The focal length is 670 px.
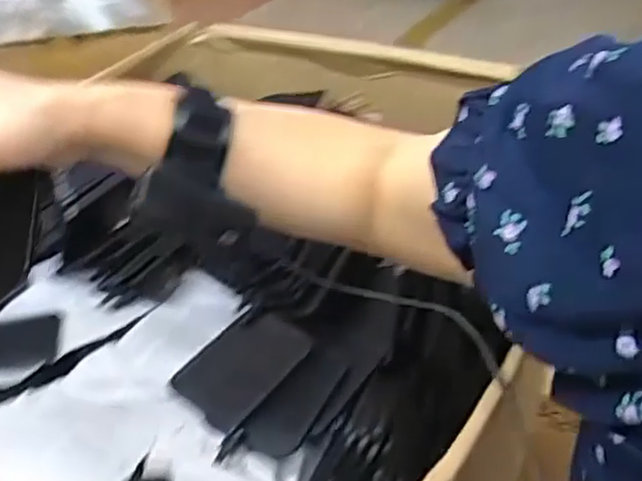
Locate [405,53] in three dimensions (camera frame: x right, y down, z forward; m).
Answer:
(0.085, -0.197, 0.711)

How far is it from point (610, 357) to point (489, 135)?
0.345ft

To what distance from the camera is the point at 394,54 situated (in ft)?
2.358

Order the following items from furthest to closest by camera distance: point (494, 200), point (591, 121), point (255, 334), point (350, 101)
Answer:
point (350, 101) → point (255, 334) → point (494, 200) → point (591, 121)

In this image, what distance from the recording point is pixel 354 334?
0.538m

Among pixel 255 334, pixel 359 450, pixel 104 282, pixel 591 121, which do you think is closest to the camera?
pixel 591 121

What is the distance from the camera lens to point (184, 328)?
1.859 ft

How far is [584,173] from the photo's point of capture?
250mm

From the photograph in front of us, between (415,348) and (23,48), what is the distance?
1.237 meters

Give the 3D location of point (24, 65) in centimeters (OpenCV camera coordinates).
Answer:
(-67.7, -39.9, 142.0)

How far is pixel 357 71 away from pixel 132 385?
0.423 meters

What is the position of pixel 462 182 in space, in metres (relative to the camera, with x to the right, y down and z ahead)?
(0.062, -0.027, 0.313)

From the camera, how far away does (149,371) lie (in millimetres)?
536

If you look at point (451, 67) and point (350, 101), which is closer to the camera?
point (451, 67)

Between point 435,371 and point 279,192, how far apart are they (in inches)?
9.20

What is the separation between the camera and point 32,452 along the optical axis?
0.465 metres

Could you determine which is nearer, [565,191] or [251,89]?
[565,191]

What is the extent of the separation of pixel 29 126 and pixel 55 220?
311 mm

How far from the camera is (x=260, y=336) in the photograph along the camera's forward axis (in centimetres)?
54.3

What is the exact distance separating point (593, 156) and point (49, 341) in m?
0.471

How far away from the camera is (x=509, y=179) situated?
279 millimetres

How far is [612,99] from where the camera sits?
246mm

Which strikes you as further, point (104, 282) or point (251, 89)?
point (251, 89)
